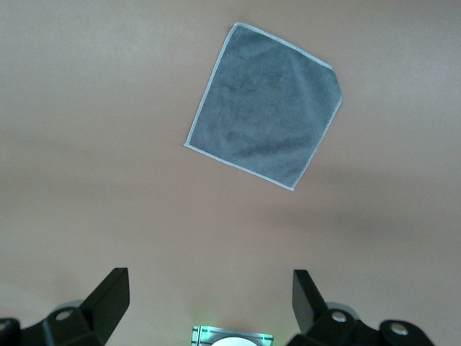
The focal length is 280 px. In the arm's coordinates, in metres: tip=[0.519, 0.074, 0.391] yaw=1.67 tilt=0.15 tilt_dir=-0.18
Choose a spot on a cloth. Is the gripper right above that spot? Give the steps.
Cloth: at (271, 100)
Where the gripper would land: (232, 153)
Gap right in the picture ≈ 0.072 m
Gap up in the picture ≈ 0.098 m
Picture right, in the arm's axes = (cos(yaw), sin(yaw)) = (cos(1.67), sin(1.67)) = (-0.099, 0.995)
Picture up, in the arm's axes = (-sin(yaw), cos(yaw)) = (-0.995, -0.099)
Move = gap right × picture right + gap up × picture up = 0.072 × (-0.099, 0.995) + 0.098 × (-0.995, -0.099) = (-0.105, 0.062) m
Target = tip + move = (0.519, 0.074) + (-0.105, 0.062) = (0.414, 0.136) m
Distance to move = √((-0.105)² + 0.062²) = 0.122 m
Lined up (within 0.02 m)? 0.122 ≥ 0.02, so no
